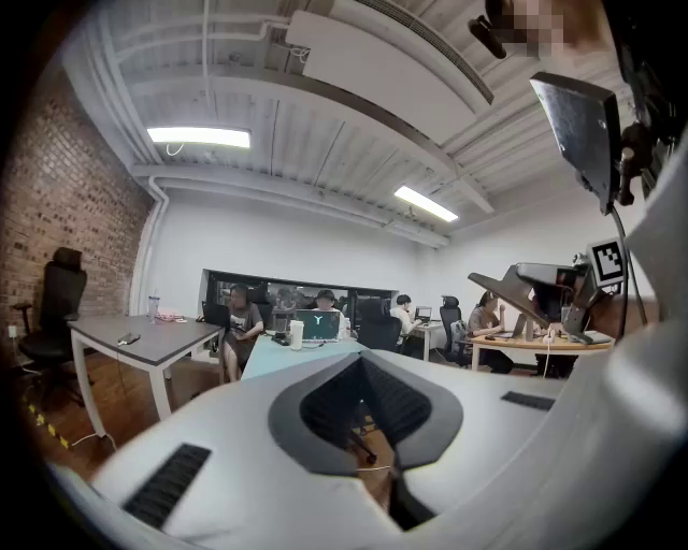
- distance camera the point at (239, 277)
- 2153mm
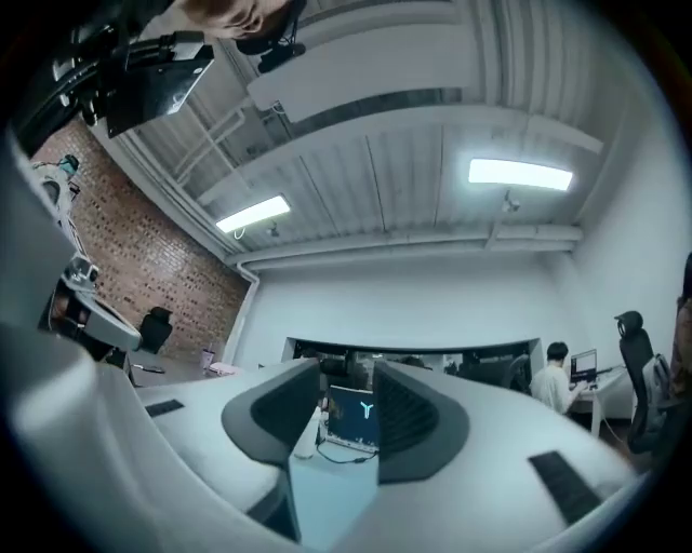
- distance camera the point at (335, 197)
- 1829mm
